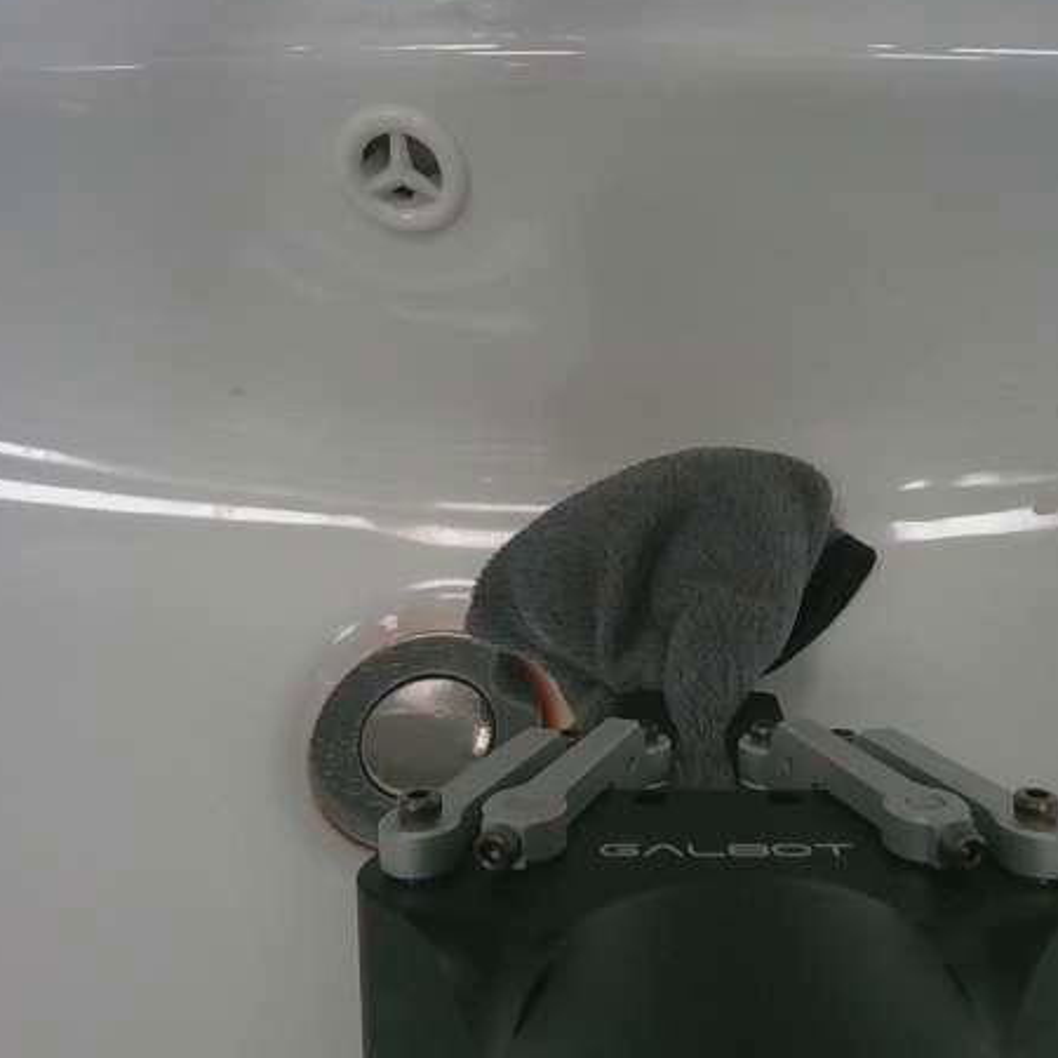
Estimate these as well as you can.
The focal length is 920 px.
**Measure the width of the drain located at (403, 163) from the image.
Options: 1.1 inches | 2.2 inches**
1.1 inches

